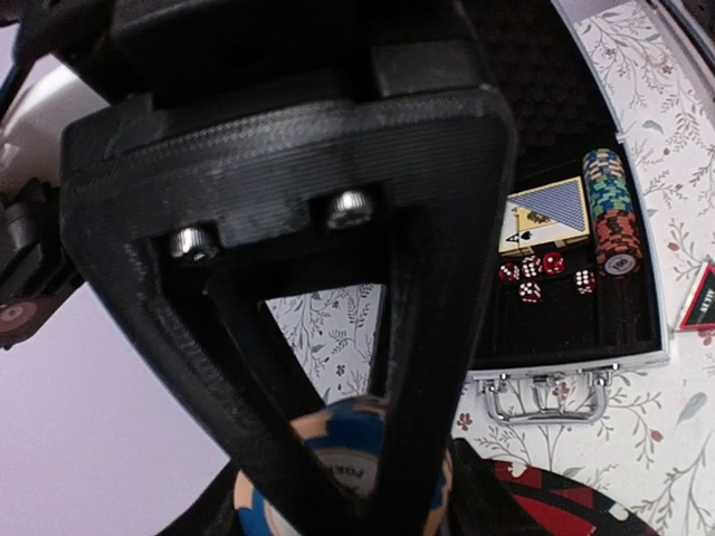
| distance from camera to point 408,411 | 5 cm |
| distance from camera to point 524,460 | 26 cm |
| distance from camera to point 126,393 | 49 cm |
